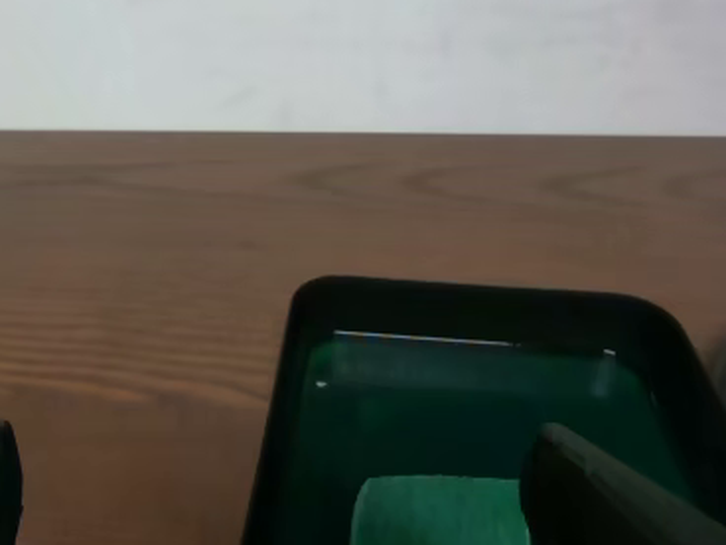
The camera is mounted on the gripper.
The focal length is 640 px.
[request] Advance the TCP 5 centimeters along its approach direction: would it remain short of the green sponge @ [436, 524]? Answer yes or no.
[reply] Yes
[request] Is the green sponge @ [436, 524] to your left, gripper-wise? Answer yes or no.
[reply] No
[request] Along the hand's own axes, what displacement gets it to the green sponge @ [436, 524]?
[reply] Right: 5.9 centimeters / down: 12.1 centimeters / forward: 8.7 centimeters
